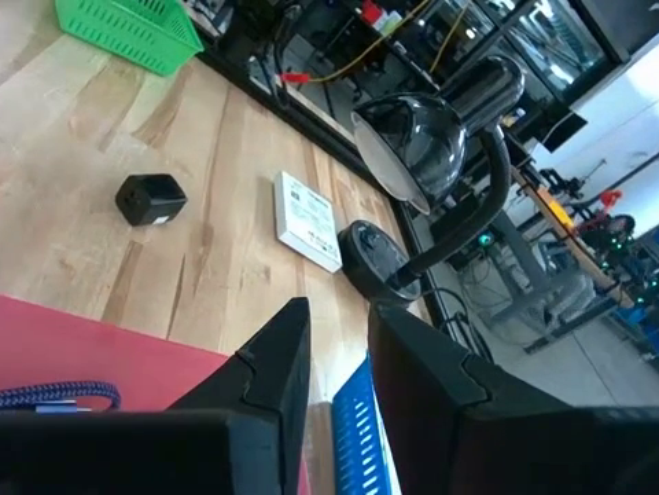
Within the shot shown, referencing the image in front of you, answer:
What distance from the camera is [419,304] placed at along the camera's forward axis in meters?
0.616

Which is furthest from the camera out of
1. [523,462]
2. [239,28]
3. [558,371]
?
[558,371]

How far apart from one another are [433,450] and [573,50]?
5264 mm

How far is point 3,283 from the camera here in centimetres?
23.9

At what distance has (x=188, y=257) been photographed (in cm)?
35.9

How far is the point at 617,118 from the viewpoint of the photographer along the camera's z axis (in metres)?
4.042

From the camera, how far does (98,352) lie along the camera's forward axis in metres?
0.210

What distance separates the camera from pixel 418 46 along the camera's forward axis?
3.718 meters

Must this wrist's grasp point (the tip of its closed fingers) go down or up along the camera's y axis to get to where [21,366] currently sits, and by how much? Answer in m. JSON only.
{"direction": "down", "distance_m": 0.038}

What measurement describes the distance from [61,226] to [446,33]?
4003mm

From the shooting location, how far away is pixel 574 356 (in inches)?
144.81

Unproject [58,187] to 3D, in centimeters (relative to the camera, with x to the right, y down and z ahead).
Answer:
(-19.3, -4.3, 30.8)

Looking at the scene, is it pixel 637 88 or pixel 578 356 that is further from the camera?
pixel 637 88

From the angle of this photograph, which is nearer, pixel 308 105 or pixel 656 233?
pixel 308 105

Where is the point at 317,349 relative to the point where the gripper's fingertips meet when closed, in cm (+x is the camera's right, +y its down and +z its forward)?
(-1.6, 7.4, 29.3)

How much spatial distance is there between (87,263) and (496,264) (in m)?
3.559

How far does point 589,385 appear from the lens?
3469 mm

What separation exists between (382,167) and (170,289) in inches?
8.58

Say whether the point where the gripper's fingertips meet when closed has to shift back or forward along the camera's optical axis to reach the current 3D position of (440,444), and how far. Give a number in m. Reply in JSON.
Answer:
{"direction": "back", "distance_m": 0.041}

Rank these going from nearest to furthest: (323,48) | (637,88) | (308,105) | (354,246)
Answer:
(354,246) → (308,105) → (323,48) → (637,88)

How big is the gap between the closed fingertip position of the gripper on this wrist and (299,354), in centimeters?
3.4

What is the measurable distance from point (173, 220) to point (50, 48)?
0.686ft

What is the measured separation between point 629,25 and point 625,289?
2477 millimetres

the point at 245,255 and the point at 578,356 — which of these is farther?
the point at 578,356

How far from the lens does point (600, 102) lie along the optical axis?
405.5 centimetres

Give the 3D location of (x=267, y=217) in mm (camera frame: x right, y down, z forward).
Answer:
(-68, -32, 484)

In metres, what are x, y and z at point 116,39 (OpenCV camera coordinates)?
(-0.226, -0.220, 0.458)
